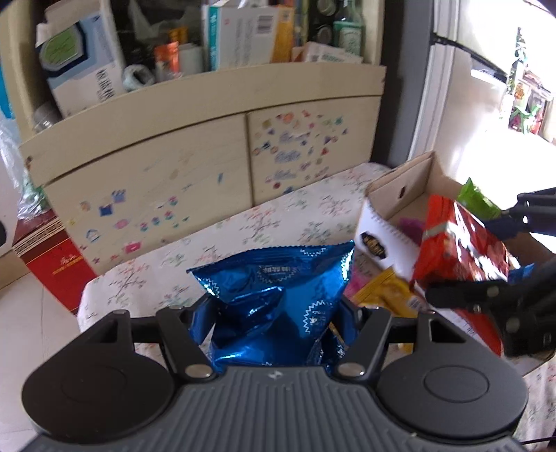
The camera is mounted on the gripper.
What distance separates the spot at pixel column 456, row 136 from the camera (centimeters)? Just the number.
43.2
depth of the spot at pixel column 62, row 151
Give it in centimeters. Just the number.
19.8
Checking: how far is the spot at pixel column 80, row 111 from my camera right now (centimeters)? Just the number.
20.3
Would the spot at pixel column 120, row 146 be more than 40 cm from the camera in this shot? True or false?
false
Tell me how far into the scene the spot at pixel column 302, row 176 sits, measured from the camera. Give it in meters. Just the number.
0.419
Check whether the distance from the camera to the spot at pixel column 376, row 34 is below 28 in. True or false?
true
